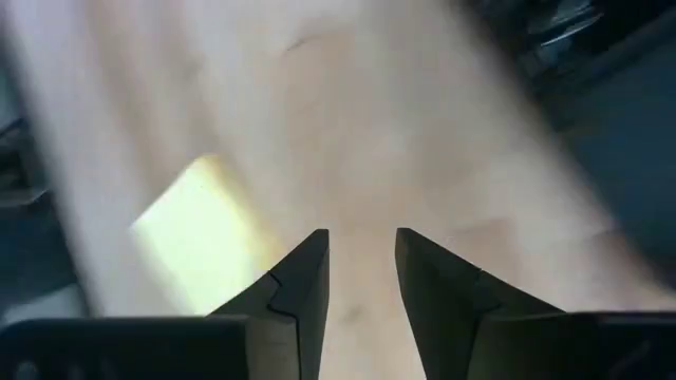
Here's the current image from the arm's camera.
How much distance separates the camera from the spot at [356, 288]? Measure in inches. Leave out the unit. 7.5
Not the pixel distance, the real one: how far is the spot at [208, 40] from the spot at [88, 146]? Measure in inches. Leave out the unit. 4.6
When you look at this photo, can you tell me which of the two, the spot at [88, 146] or the spot at [225, 284], is positioned farther away from the camera that took it? spot at [88, 146]
Report the depth value at the spot at [208, 40]. Measure in inches. Leave out the unit. 8.1
Can you tell how far the spot at [566, 69] is from the camera? Measure in inches. Leave out the unit. 6.2
Estimate the camera's range to the spot at [507, 243]. Measure in inches. Leave out the unit. 6.7
